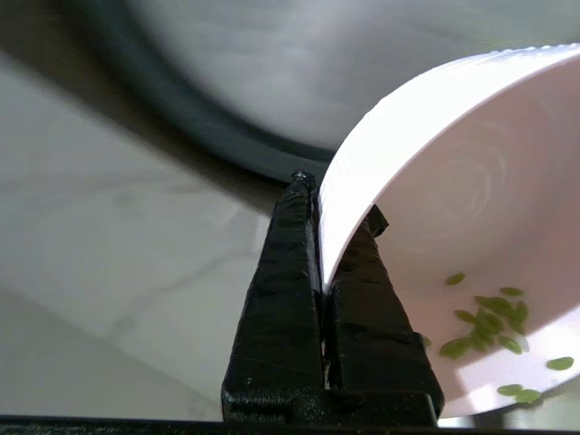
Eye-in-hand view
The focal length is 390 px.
### Which is closer to the camera if you compare the surface at (186,328) and the bowl located at (493,180)?
the bowl located at (493,180)

### how about the surface at (72,353), is it farther than 18 cm from the camera
yes

### which of the surface at (544,306) and the surface at (60,313) does the camera see from farther away
the surface at (60,313)

### What's the depth to the surface at (422,257)? Round it.
about 19 cm

### Guess how far the surface at (489,292) is from the lens. Round it.
about 19 cm

### Please report the distance between the lens and the surface at (500,219). Round it.
about 18 cm

